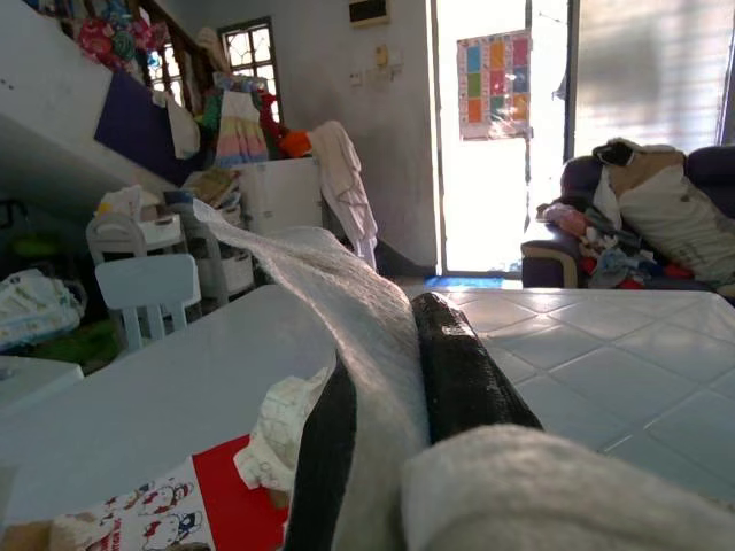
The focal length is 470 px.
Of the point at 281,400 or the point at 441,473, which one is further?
the point at 281,400

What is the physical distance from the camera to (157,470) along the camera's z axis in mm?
364

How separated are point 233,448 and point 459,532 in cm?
35.4

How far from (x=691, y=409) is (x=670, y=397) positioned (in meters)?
0.021

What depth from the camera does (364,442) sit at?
2.67 inches

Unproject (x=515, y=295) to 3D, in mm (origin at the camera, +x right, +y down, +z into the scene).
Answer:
(218, 37, 712)

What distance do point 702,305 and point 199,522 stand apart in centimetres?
63.2

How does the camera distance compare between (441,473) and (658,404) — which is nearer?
(441,473)

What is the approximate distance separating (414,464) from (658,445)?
1.193 ft

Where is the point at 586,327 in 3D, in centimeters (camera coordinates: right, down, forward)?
(26.3, 6.9, 57.1)

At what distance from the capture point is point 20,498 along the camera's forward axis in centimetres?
34.8

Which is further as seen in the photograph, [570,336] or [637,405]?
[570,336]

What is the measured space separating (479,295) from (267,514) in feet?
1.641

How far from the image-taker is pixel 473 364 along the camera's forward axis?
2.92 inches

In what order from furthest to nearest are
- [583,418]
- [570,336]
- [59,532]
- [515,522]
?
[570,336] → [583,418] → [59,532] → [515,522]

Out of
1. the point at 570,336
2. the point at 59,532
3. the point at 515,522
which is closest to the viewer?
the point at 515,522

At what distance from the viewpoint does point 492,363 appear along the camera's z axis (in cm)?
7.5

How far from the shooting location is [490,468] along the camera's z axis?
0.205 ft

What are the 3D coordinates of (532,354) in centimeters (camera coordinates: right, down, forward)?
(17.7, 9.1, 51.4)

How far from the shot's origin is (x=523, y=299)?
697 millimetres

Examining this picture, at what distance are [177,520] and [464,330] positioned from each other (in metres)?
0.309

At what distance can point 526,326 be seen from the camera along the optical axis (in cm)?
59.3

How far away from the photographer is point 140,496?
0.334 meters
